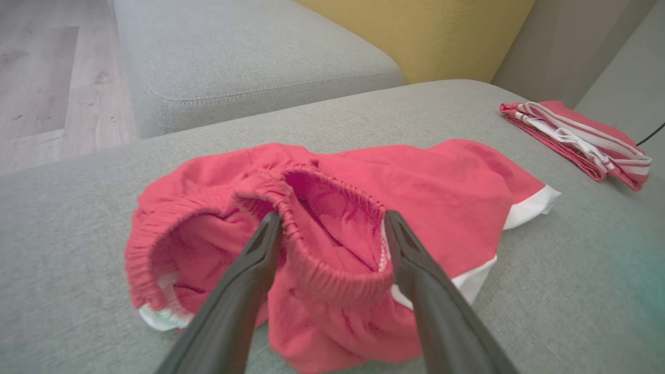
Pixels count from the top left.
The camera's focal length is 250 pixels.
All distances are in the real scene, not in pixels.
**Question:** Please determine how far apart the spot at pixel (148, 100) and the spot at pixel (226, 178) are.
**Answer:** 35.9 centimeters

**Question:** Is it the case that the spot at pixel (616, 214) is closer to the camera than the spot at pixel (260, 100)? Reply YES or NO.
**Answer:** YES

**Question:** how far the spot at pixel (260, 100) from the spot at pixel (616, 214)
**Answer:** 50.0 centimeters

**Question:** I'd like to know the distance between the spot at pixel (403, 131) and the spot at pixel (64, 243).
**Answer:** 31.4 centimeters

